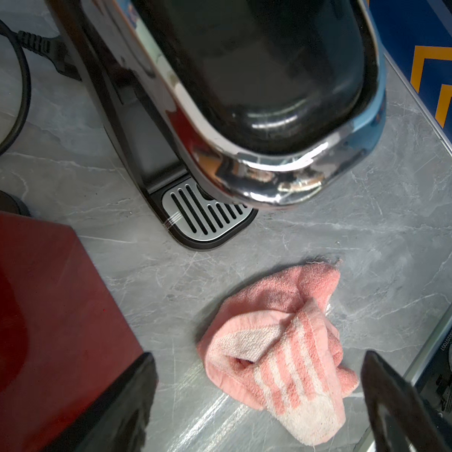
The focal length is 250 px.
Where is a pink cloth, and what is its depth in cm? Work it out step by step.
Pixel: (269, 347)
Endpoints: (206, 373), (341, 349)
Span in the image = sqrt((341 - 206)^2 + (373 - 349)^2) = 137 px
Actual span: about 15.5 cm
Depth = focal length * actual span / span in the image = 250 * 15.5 / 137 = 28.3 cm
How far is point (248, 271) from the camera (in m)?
0.308
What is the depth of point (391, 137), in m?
0.412
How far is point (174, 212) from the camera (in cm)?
27.8
